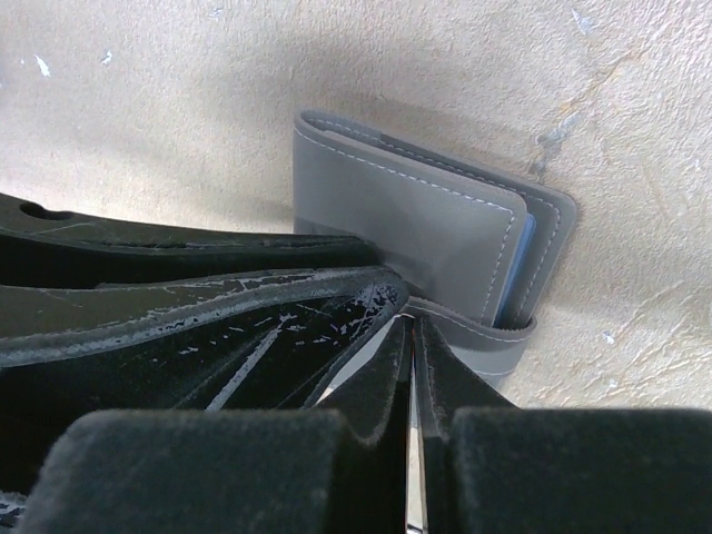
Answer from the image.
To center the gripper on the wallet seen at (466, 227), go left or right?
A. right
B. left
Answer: A
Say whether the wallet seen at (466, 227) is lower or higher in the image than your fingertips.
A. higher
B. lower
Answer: A
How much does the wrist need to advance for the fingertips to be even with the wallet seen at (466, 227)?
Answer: 0.008 m
